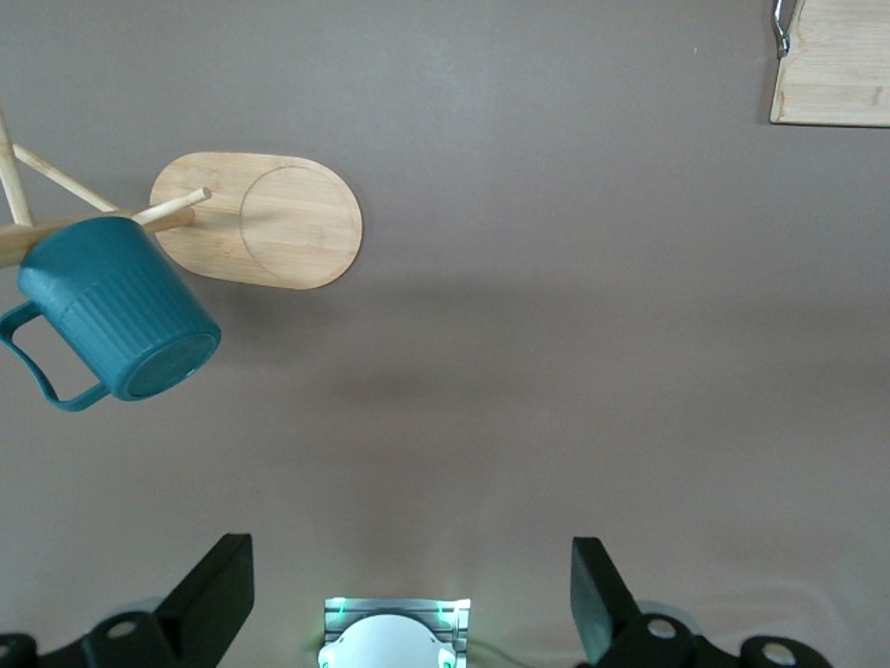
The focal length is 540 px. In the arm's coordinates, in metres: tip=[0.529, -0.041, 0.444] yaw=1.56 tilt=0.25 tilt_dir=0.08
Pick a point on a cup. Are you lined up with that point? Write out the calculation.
Cup: at (98, 277)
Where the gripper would land: (428, 260)
Gap right in the image ~ -0.196 m
Gap up in the image ~ 0.046 m (measured parallel to the ground, though from here the point appears below the landing spot)
Image right, in the arm's axes = (cos(yaw), sin(yaw)) = (cos(1.56), sin(1.56)) = (0.011, 1.000)
Image up, in the arm's axes = (-sin(yaw), cos(yaw)) = (-1.000, 0.011)
Move = gap right * image right + gap up * image up = -0.196 * (0.011, 1.000) + 0.046 * (-1.000, 0.011) = (-0.048, -0.195) m
New position = tip + move = (0.529, -0.041) + (-0.048, -0.195) = (0.481, -0.236) m
Length of the move = sqrt((-0.048)**2 + (-0.195)**2) = 0.201 m
Lined up (within 0.02 m)? 0.201 >= 0.02, so no
